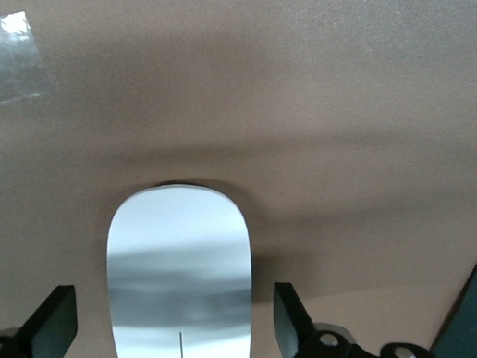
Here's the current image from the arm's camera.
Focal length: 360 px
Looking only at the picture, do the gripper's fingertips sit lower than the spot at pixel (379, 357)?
no
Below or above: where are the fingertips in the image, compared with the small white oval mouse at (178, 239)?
below
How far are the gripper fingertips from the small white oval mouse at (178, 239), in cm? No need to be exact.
4
